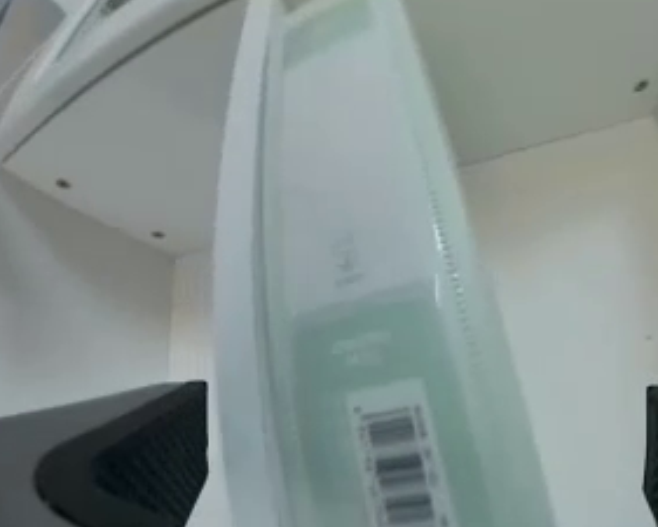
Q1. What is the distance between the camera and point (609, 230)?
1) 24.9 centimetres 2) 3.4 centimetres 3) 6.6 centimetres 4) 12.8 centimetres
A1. 1) 24.9 centimetres

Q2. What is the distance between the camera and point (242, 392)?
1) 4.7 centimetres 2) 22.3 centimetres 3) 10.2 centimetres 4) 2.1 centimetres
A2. 3) 10.2 centimetres

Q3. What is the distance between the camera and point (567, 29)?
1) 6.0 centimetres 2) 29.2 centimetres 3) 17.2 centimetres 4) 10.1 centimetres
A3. 3) 17.2 centimetres

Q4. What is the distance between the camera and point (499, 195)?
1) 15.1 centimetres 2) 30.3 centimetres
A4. 2) 30.3 centimetres

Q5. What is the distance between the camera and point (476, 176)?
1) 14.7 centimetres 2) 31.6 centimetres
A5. 2) 31.6 centimetres

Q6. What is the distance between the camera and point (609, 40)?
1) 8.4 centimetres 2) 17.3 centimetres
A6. 2) 17.3 centimetres

